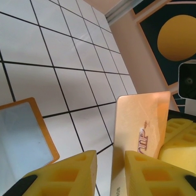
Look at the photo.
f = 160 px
Operator: What's the depth to point 31,113? A rough figure will do.
Robot: 26 cm.
Operator: Of the gold credit card near 142,122 and point 21,99, which one is farther from the camera?
Robot: Point 21,99.
Operator: What distance separates point 95,26 from the camera? A rough figure will do.
Robot: 59 cm.
Operator: So which is further, point 140,179 or point 194,38?
Robot: Point 194,38.
